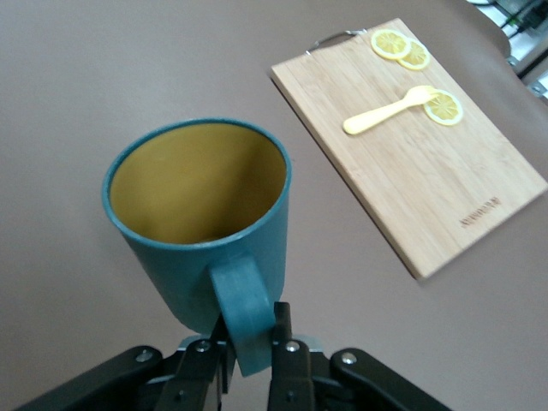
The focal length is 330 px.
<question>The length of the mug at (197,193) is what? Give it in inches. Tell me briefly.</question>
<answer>Measured along its longest side, the mug at (197,193) is about 4.1 inches.</answer>
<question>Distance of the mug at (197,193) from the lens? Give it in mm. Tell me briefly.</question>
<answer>The range from the camera to the mug at (197,193) is 189 millimeters.</answer>
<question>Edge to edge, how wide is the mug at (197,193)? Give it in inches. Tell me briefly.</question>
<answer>The span of the mug at (197,193) from edge to edge is 2.8 inches.</answer>
